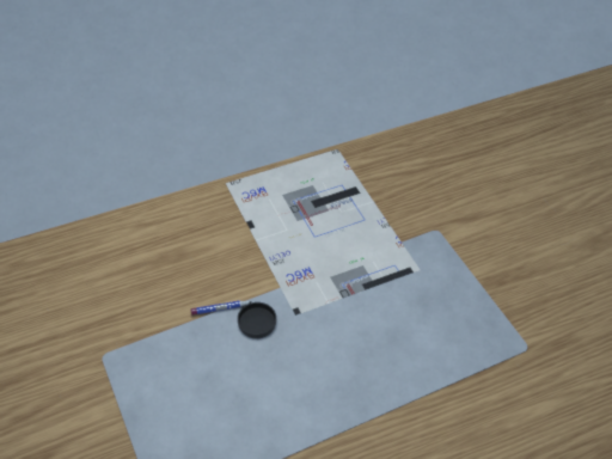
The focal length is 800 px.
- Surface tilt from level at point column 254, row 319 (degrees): 0
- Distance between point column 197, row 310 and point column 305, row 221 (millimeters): 241
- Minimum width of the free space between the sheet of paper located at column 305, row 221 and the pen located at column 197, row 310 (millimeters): 51
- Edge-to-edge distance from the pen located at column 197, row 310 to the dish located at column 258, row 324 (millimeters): 6
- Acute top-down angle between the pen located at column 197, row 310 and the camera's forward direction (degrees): 78
